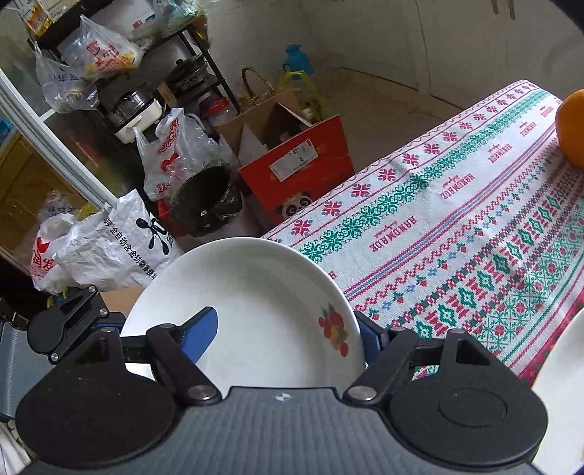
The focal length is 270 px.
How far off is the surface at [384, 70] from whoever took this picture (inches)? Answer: Close to 42.4 in.
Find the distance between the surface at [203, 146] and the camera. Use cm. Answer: Estimated at 94.1 cm.
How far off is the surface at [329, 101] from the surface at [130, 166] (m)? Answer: Best guess: 1.106 m.
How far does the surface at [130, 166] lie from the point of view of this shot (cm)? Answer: Somewhere near 110.9 cm.
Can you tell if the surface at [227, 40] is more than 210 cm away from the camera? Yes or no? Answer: no
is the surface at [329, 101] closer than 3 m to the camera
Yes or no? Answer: yes
